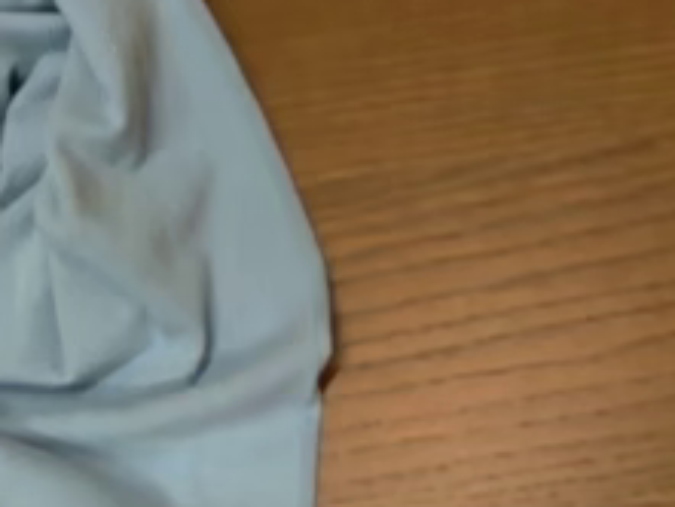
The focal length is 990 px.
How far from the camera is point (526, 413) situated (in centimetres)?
31.1

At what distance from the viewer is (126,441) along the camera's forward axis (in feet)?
1.06

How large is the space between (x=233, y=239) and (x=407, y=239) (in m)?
0.06

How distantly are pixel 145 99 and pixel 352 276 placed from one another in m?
0.09

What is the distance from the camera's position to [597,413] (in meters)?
0.31

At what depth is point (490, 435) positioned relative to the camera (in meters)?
0.31

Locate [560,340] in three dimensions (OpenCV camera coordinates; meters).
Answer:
(0.073, 0.028, 0.317)

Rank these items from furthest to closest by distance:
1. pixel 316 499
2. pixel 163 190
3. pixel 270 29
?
pixel 270 29 → pixel 163 190 → pixel 316 499

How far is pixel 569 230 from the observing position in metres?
0.33

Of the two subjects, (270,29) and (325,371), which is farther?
(270,29)

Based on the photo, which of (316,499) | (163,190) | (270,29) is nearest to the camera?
(316,499)

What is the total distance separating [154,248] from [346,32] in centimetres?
10.8

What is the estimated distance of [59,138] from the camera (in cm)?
31.5

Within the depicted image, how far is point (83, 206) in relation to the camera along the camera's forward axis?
1.030ft

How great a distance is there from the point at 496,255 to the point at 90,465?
0.494 ft

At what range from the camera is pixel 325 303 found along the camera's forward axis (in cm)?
32.9

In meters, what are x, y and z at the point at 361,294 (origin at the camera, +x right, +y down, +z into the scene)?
(0.009, 0.014, 0.332)

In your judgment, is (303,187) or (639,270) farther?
(303,187)

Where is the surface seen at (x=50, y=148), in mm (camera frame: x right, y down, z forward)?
(-88, -32, 314)

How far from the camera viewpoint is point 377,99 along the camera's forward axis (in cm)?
35.5

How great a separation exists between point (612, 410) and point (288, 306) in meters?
0.11

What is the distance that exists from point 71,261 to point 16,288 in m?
0.03

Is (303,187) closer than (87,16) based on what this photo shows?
No
